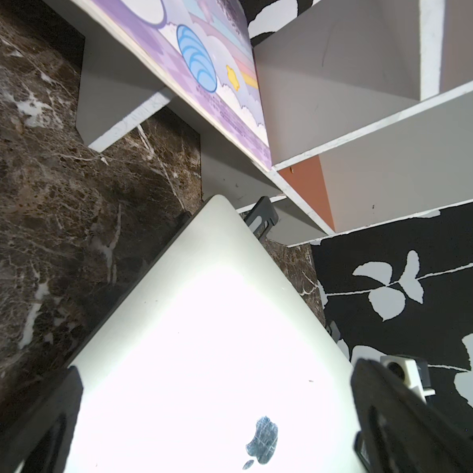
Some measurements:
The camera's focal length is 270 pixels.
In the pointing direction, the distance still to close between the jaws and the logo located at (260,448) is 1.8 inches.
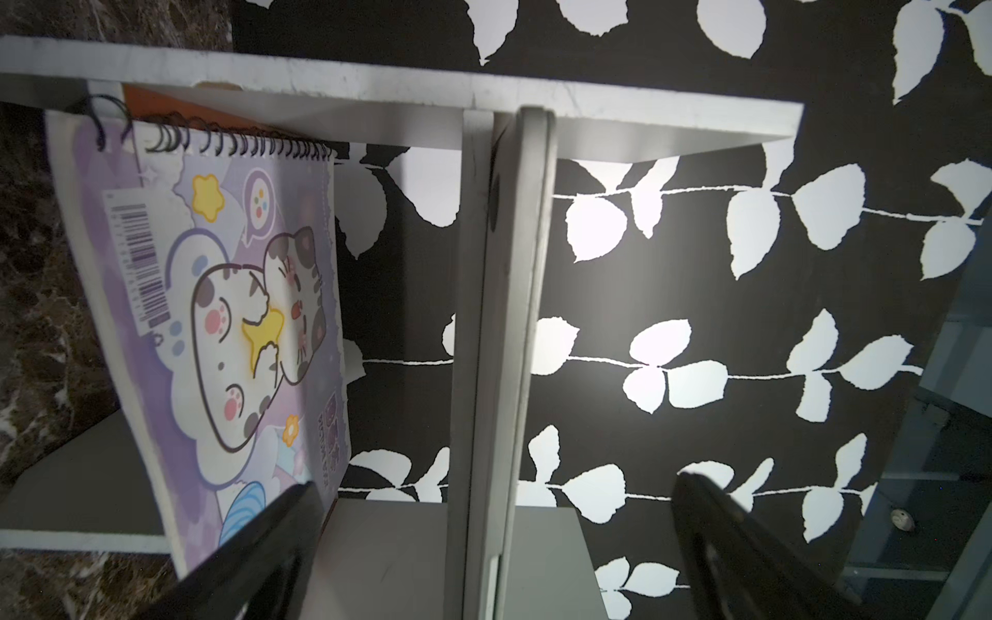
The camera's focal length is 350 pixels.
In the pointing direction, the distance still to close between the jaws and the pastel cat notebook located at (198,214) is 3.2 inches.
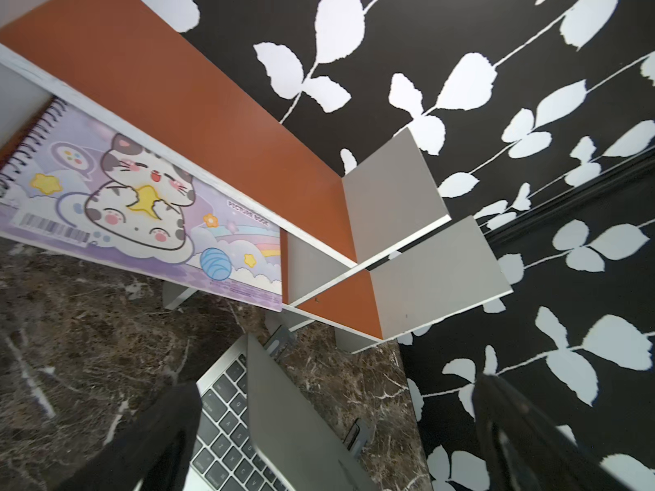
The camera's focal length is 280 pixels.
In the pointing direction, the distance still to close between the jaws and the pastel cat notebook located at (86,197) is 7.0 inches.
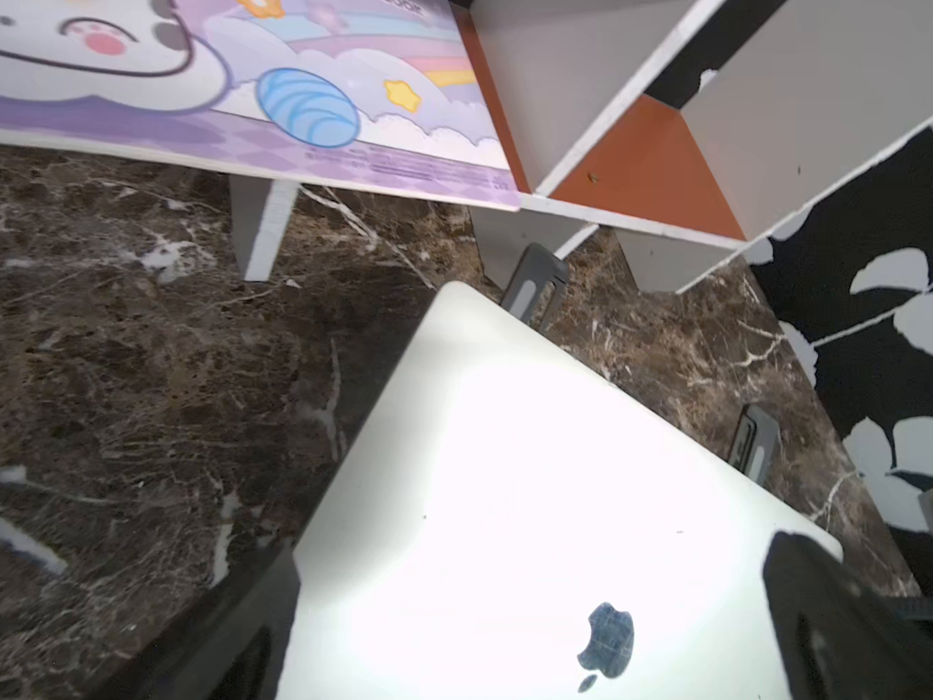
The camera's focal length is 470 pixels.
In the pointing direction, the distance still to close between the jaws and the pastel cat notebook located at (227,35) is 5.7 inches.
